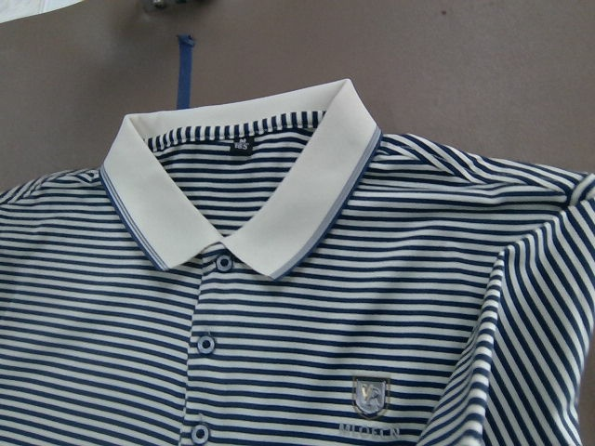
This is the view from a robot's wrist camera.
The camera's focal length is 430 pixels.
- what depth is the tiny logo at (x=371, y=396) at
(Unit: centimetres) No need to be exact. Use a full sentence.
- The tiny logo at (x=371, y=396) appears at a camera distance of 23 cm.
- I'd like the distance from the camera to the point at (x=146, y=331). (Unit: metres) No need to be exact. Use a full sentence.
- From where the picture was taken, the point at (x=146, y=331) is about 0.27 m away.
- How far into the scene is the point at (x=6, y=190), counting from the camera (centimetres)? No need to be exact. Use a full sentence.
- In camera coordinates, the point at (x=6, y=190) has a depth of 32 cm.
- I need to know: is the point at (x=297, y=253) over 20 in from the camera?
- Nope
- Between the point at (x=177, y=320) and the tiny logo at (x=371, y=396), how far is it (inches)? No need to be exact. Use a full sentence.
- The real-world distance between the tiny logo at (x=371, y=396) and the point at (x=177, y=320) is approximately 5 in.
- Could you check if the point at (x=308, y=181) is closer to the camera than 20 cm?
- Nope
